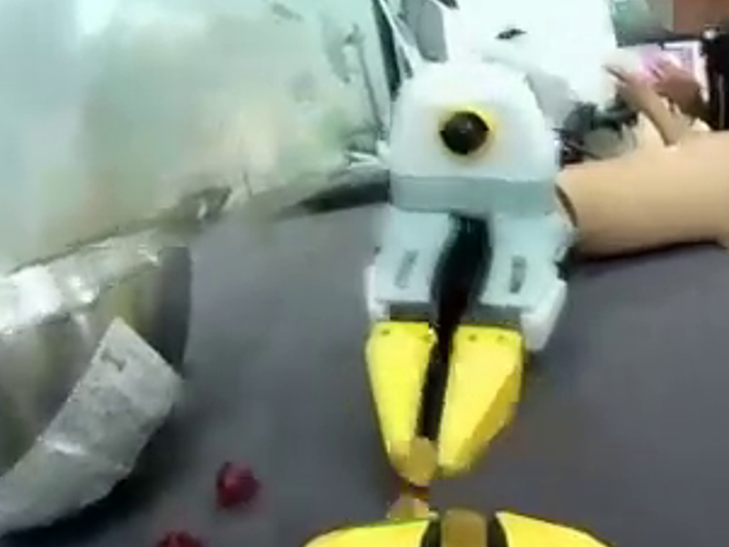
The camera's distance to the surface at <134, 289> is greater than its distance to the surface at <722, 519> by 5.4 centimetres.
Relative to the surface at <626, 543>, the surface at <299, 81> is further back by 142.9 centimetres.
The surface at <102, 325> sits 14.7 centimetres from the camera.
